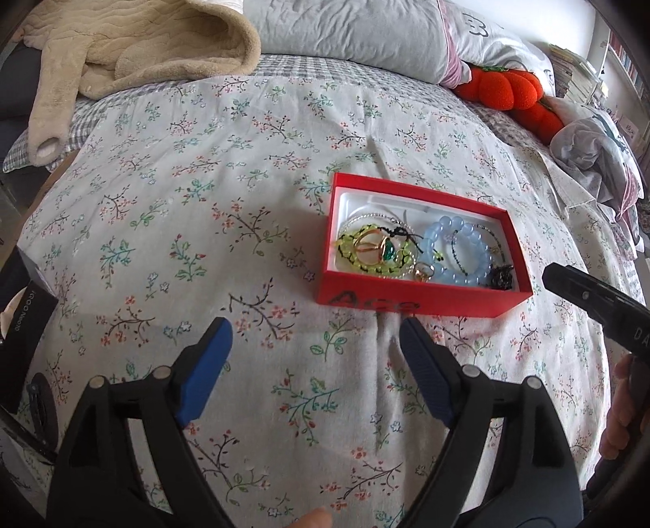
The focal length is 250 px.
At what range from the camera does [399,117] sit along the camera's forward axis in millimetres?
347

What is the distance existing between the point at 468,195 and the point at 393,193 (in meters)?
0.160

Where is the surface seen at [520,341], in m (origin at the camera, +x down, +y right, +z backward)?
(0.088, 0.211, -0.179)

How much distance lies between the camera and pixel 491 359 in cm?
16.7

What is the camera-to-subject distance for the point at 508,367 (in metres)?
0.165

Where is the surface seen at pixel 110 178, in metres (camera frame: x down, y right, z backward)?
(-0.104, -0.273, -0.241)

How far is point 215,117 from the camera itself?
33.5 centimetres

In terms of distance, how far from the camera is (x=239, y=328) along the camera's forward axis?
0.555 ft

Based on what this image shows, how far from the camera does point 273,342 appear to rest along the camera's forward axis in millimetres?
170

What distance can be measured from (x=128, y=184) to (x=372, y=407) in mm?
337

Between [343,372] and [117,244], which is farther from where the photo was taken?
[117,244]

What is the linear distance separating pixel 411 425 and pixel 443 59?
0.746 m

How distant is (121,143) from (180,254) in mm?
319

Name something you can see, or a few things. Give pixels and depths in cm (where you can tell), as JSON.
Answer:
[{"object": "red jewelry box", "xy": [419, 303], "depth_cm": 17.1}, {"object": "light blue bead bracelet", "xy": [459, 248]}, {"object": "green-stone ring", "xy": [376, 252]}, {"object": "black box", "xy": [20, 325]}]

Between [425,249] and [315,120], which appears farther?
[315,120]

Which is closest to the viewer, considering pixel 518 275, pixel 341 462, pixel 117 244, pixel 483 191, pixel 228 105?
pixel 341 462

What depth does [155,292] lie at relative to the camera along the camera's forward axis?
17.4cm

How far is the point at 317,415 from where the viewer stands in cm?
14.6
